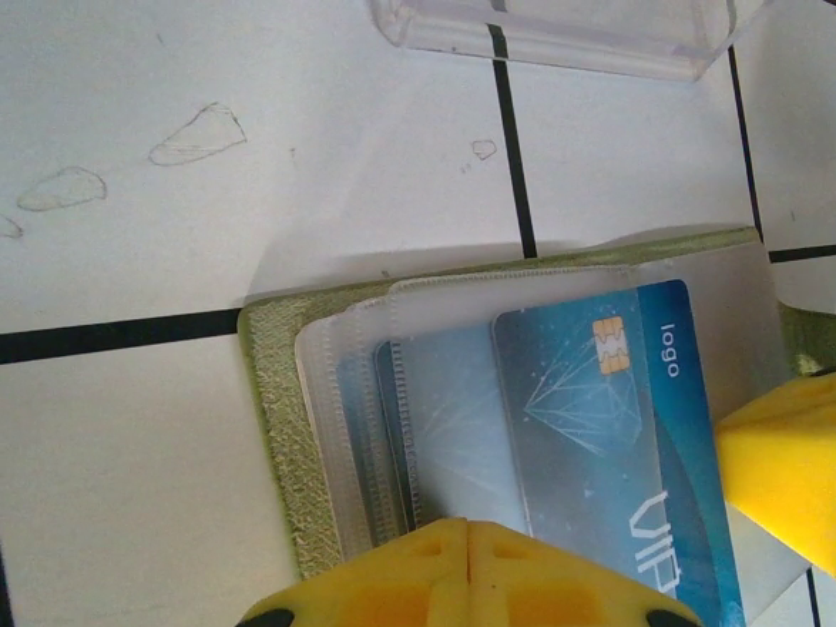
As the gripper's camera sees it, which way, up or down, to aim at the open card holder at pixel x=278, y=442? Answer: Looks like up.
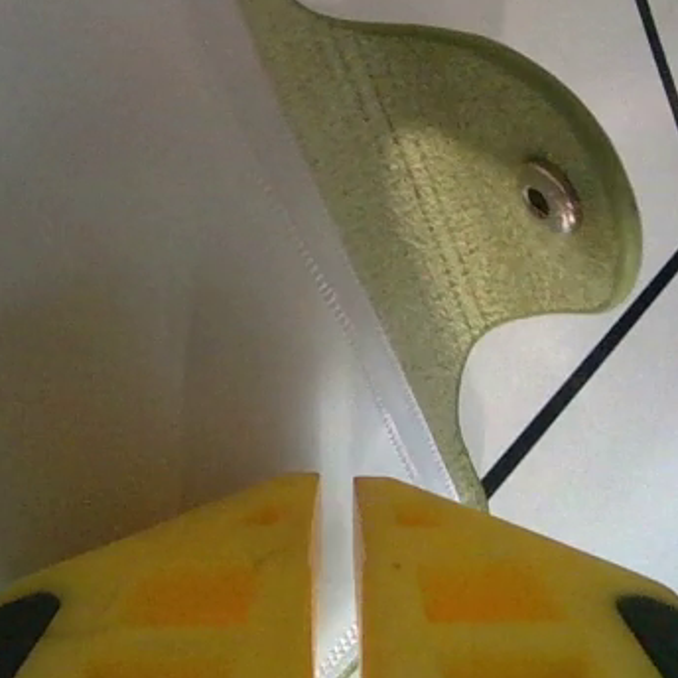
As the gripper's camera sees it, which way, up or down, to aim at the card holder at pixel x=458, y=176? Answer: Looks like up.
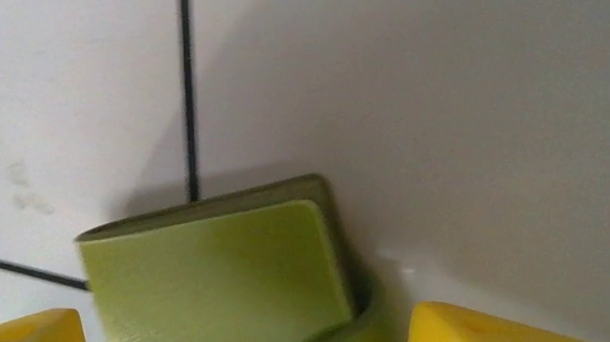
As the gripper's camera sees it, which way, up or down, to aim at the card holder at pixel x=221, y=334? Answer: Looks like down.
